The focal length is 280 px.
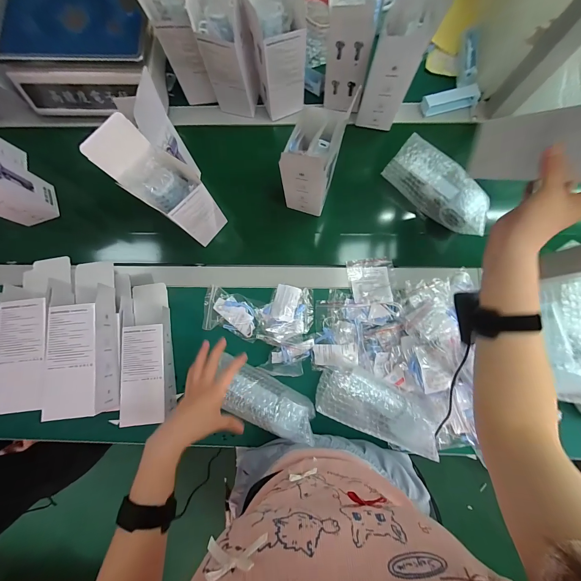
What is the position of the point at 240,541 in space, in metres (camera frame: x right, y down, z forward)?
(-0.038, 0.191, 0.210)

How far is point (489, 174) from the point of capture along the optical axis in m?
0.393

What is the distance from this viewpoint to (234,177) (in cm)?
75.2

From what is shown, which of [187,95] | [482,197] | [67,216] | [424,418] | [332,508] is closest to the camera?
[332,508]

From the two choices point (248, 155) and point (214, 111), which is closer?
point (214, 111)

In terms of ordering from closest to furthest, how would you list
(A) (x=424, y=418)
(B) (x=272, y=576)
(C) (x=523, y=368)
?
(B) (x=272, y=576) → (C) (x=523, y=368) → (A) (x=424, y=418)

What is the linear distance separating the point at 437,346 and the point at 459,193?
0.909ft

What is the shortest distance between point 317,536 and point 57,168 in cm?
84.6

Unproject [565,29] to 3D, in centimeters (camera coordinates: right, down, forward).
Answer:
(39.5, -37.5, 39.6)

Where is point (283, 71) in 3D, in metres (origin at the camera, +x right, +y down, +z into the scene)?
(-0.012, -0.376, 0.472)

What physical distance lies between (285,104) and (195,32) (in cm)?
18.6

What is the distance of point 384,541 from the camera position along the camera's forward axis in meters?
0.204

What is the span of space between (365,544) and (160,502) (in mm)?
243

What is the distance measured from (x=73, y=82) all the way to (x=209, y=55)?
282 mm

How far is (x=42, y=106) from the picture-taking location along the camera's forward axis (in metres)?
0.568

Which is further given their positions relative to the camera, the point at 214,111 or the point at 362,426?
the point at 214,111

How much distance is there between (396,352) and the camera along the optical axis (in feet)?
1.566

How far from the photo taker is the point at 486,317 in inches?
12.57

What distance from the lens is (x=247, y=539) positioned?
0.210 meters

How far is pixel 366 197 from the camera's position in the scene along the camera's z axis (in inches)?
30.17

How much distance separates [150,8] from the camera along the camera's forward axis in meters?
0.422

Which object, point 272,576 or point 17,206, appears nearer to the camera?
point 272,576
